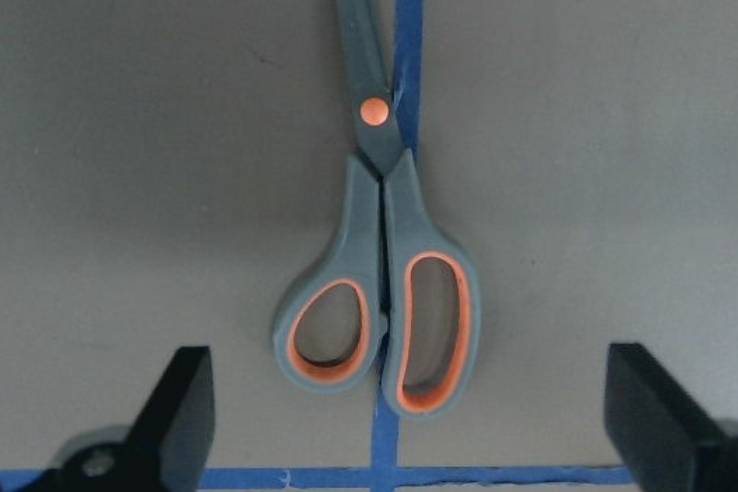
- camera range to the scissors: 24 cm
- Hand cam up/down from the tool axis for the scissors: up
